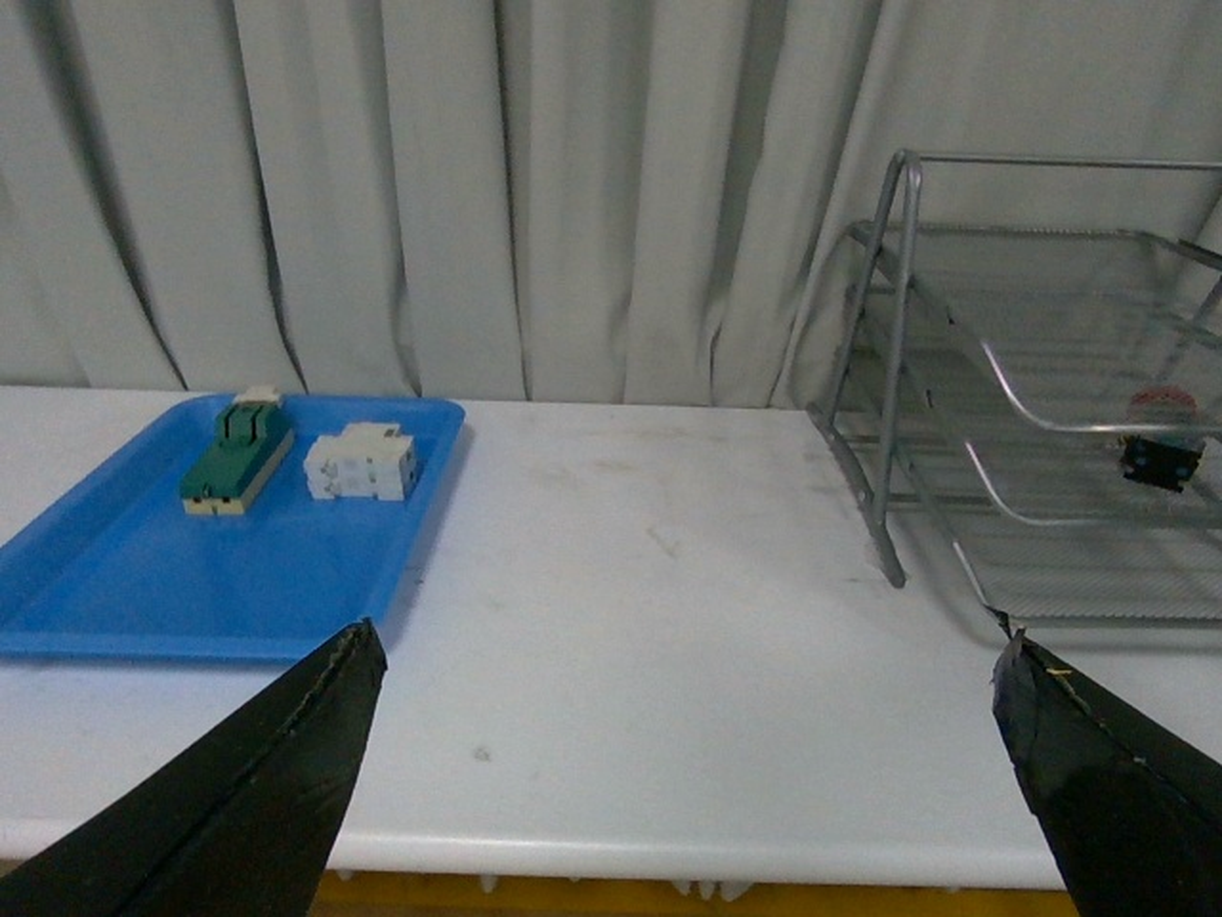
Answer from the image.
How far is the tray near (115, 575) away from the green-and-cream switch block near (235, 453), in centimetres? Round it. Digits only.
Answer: 13
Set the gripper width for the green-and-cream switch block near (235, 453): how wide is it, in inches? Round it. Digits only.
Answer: 2
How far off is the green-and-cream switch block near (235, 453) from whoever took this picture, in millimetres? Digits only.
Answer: 611
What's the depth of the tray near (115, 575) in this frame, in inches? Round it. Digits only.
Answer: 21
